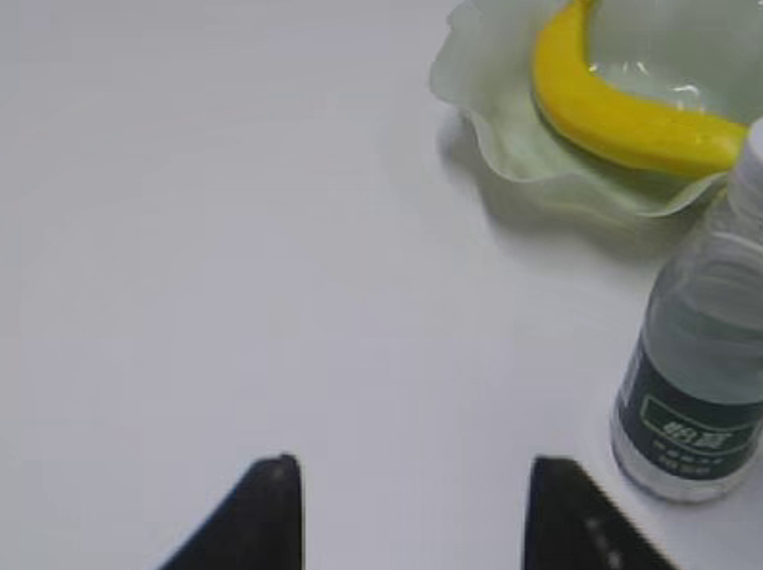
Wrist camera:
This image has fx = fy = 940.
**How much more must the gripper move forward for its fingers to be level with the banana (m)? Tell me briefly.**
About 0.383 m.

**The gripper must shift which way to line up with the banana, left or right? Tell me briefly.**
Right!

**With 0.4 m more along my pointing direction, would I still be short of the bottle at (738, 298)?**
Nope

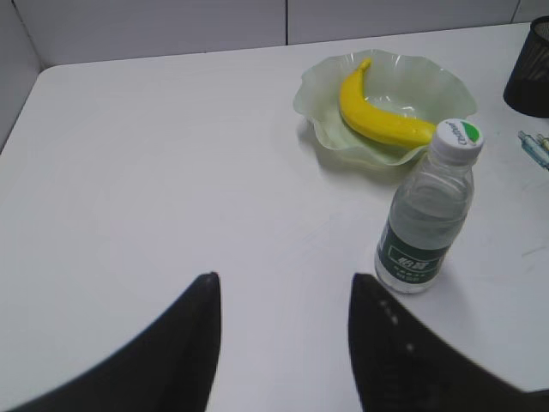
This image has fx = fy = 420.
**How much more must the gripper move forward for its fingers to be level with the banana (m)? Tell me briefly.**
About 0.380 m.

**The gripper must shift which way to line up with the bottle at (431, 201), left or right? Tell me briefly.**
Right!

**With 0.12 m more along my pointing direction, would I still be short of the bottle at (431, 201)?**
Yep

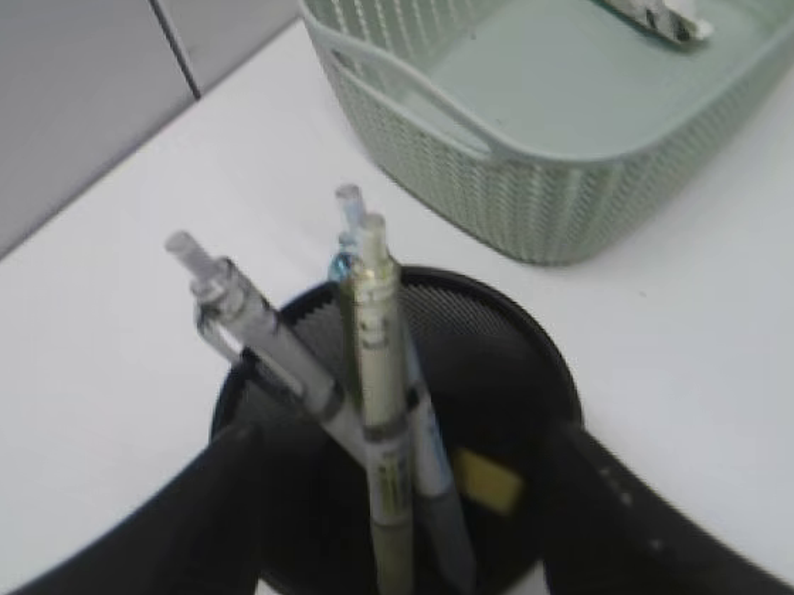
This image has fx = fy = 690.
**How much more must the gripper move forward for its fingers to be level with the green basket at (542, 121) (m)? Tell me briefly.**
About 0.236 m.

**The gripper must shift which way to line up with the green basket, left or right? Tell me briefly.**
Right!

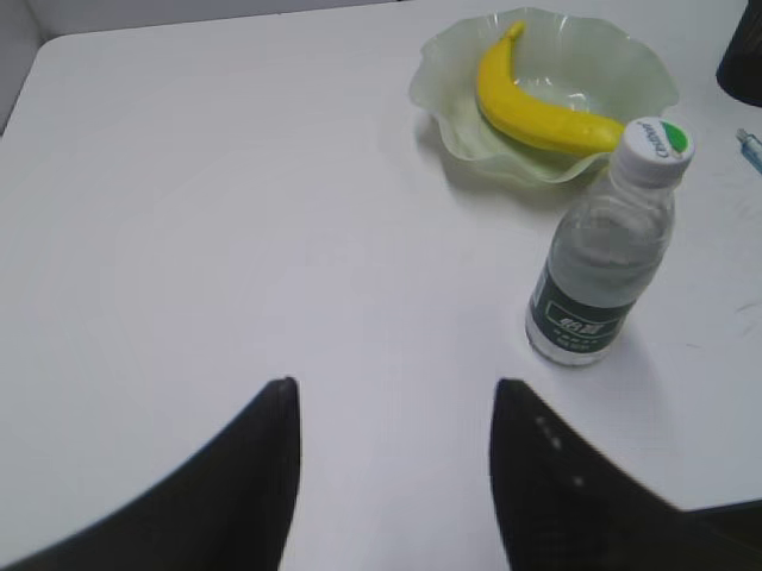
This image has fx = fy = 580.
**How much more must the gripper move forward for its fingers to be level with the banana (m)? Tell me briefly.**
About 0.374 m.

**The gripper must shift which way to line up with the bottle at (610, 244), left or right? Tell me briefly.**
Right!

